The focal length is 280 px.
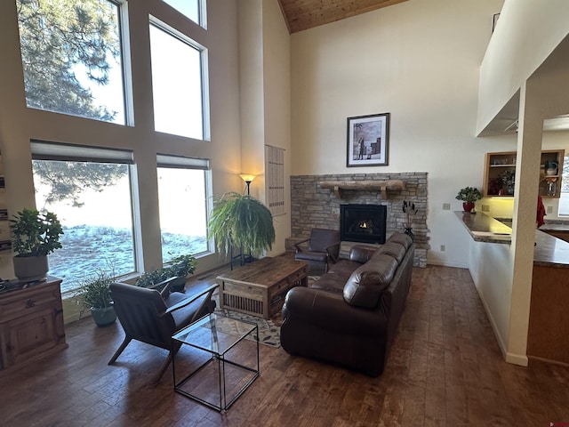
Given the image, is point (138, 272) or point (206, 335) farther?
point (138, 272)

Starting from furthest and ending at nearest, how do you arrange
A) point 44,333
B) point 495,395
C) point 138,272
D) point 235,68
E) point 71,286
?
1. point 235,68
2. point 138,272
3. point 71,286
4. point 44,333
5. point 495,395

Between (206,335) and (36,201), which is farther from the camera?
(36,201)

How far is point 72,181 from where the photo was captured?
3254 millimetres

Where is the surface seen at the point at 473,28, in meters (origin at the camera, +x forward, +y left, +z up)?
(4.73, -3.19, 3.11)

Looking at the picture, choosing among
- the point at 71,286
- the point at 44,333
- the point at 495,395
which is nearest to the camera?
the point at 495,395

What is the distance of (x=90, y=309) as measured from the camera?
3115mm

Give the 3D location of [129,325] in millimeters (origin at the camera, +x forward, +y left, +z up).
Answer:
(2371, 1314, -945)

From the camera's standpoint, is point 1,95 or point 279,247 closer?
point 1,95

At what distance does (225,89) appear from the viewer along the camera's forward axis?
17.5 feet

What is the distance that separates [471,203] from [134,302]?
198 inches

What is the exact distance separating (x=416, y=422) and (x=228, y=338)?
136 centimetres

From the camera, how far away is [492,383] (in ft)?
6.99

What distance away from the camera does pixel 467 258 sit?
16.5ft

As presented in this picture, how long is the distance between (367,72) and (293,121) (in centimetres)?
181

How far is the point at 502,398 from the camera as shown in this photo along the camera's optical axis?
1979mm

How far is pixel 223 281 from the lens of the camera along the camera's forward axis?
11.1 feet

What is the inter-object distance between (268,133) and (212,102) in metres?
1.21

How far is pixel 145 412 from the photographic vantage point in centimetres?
189

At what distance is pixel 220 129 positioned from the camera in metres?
5.27

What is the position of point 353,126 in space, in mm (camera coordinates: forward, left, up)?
(5809, -1430, 1799)

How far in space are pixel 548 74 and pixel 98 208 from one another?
4650mm

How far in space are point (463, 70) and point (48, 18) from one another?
592 centimetres
